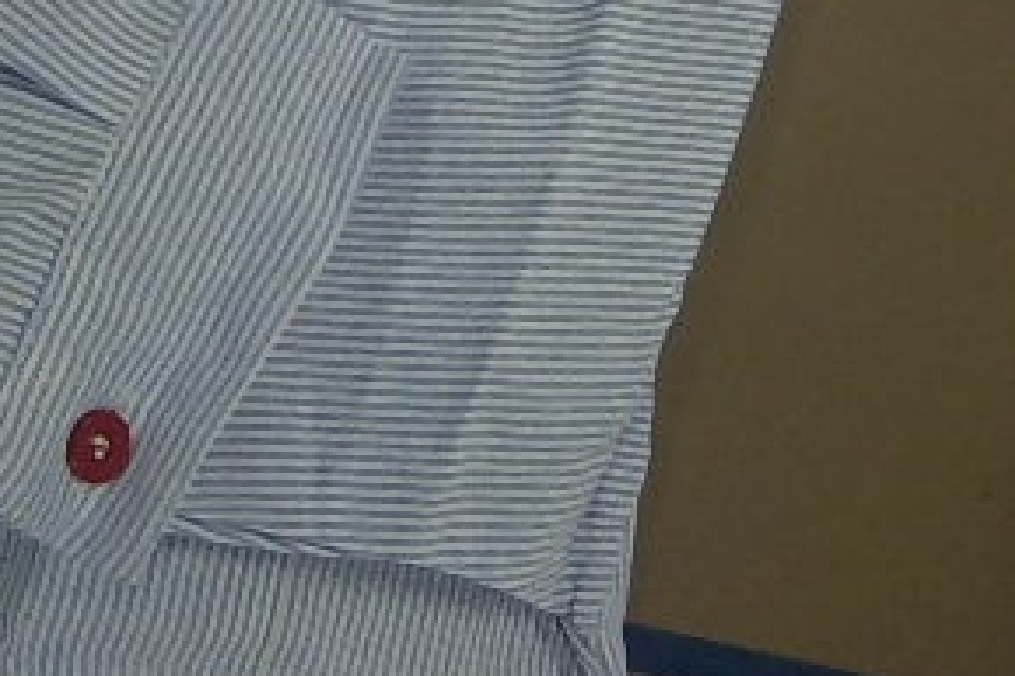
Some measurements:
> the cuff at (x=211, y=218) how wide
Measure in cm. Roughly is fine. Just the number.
4
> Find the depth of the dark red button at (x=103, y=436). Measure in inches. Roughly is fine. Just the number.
11
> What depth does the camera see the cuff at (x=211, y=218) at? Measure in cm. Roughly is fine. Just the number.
31
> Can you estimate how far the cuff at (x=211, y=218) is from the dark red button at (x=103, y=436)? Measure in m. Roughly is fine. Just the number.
0.05
